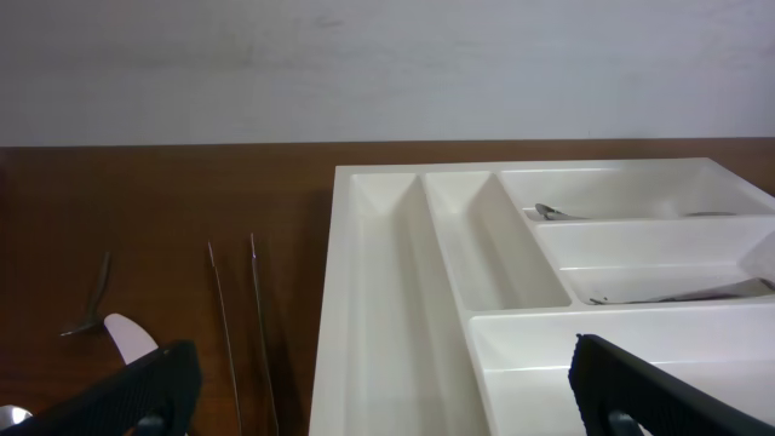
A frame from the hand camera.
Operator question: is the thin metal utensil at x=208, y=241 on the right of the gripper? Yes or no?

No.

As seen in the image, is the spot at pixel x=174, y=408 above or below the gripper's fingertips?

Below.

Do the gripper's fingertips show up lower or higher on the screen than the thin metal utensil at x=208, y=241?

Lower.

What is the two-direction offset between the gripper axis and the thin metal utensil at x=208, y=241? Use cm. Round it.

18 to the left and 12 down

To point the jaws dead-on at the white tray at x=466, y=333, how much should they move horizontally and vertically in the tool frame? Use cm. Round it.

5 to the right and 11 down

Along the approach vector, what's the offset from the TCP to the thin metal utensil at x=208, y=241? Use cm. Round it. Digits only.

28

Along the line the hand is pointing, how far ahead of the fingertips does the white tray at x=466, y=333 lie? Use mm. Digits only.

124

